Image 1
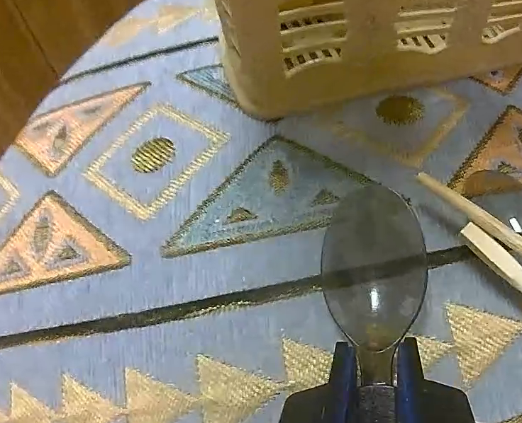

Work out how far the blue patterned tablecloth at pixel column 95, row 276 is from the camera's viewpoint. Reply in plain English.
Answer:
The depth of the blue patterned tablecloth at pixel column 95, row 276 is 0.156 metres.
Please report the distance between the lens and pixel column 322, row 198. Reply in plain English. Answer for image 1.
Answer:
The estimated depth of pixel column 322, row 198 from the camera is 0.155 metres.
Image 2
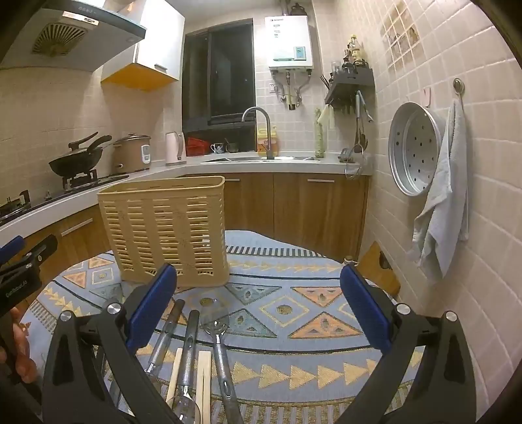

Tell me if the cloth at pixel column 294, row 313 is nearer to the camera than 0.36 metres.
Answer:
yes
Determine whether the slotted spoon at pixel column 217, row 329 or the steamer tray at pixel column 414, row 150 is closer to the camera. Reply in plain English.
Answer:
Comparing the slotted spoon at pixel column 217, row 329 and the steamer tray at pixel column 414, row 150, the smaller distance from the camera belongs to the slotted spoon.
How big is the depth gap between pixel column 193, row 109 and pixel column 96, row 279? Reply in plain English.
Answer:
The distance from the camera to pixel column 193, row 109 exceeds that to pixel column 96, row 279 by 1.378 metres.
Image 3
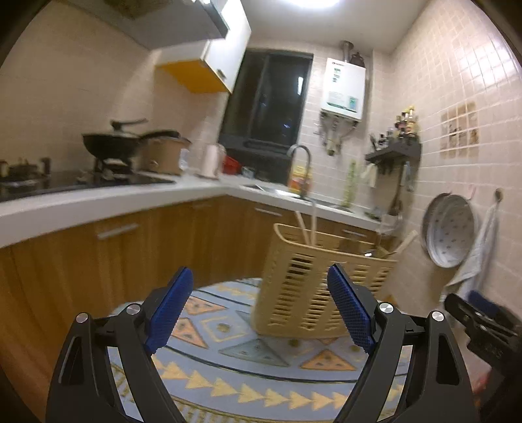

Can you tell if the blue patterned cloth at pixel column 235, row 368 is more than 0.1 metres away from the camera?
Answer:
yes
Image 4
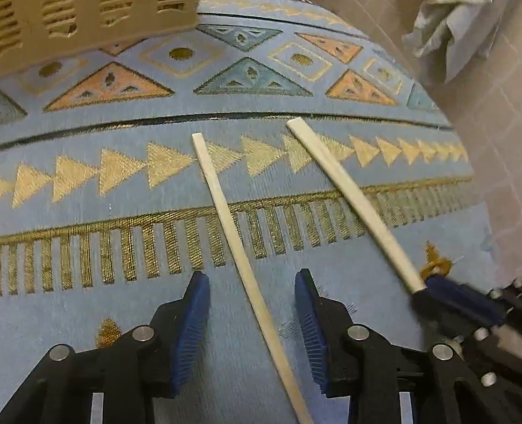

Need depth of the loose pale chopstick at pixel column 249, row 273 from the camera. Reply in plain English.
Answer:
The scene depth at the loose pale chopstick at pixel column 249, row 273 is 0.140 metres.
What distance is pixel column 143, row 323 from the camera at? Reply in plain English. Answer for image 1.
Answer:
In camera coordinates, pixel column 143, row 323 has a depth of 0.144 metres.
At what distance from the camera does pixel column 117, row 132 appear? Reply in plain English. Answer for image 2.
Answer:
Judging by eye, pixel column 117, row 132 is 1.098 metres from the camera.
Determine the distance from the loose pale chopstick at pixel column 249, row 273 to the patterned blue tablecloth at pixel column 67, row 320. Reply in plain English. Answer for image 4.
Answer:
As the crow flies, the loose pale chopstick at pixel column 249, row 273 to the patterned blue tablecloth at pixel column 67, row 320 is 0.094 metres.
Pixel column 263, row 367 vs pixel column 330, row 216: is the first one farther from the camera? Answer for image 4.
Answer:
no
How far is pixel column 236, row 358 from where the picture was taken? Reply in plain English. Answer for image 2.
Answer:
Along the camera's viewing axis, pixel column 236, row 358 is 0.163 metres out.
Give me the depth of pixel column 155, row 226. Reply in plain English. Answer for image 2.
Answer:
From the lens, pixel column 155, row 226 is about 0.233 metres away.
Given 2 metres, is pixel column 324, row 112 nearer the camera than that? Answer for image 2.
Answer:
yes
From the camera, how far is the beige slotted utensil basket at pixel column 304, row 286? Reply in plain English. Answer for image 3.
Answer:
The z-distance from the camera to the beige slotted utensil basket at pixel column 304, row 286 is 0.233 metres.
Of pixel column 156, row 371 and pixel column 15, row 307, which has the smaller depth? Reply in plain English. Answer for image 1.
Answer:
Comparing pixel column 156, row 371 with pixel column 15, row 307, the nearer to the camera is pixel column 156, row 371.
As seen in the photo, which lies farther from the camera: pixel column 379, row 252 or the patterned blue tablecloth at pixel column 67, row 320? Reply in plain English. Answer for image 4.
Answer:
Between the patterned blue tablecloth at pixel column 67, row 320 and pixel column 379, row 252, the one that lies farther from the camera is pixel column 379, row 252.
